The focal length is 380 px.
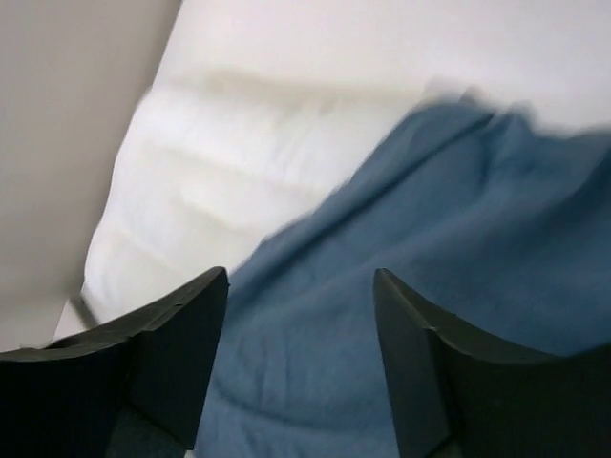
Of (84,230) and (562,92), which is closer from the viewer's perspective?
(562,92)

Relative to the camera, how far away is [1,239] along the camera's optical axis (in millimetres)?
667

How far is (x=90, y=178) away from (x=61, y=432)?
787mm

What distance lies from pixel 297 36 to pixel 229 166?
0.201 m

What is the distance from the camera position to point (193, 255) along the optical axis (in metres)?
0.576

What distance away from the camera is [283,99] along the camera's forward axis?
50.1cm

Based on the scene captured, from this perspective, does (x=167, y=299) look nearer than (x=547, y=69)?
Yes

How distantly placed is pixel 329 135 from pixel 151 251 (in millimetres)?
391

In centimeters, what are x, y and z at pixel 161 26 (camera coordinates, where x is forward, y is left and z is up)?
(69.2, 28.4, 37.4)

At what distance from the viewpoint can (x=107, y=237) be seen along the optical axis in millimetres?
744

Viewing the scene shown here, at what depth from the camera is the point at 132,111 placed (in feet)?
2.373

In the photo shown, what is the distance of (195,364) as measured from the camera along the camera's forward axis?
0.109 meters

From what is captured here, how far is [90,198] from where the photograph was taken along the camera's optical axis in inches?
29.16

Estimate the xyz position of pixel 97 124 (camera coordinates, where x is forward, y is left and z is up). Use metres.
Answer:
(0.692, 0.403, 0.190)

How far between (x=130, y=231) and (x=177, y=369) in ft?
2.220

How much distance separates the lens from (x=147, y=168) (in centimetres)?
68.3

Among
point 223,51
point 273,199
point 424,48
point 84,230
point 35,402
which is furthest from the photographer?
point 84,230

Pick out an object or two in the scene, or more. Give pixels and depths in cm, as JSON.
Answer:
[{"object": "pillowcase", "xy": [430, 286], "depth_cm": 29.4}]
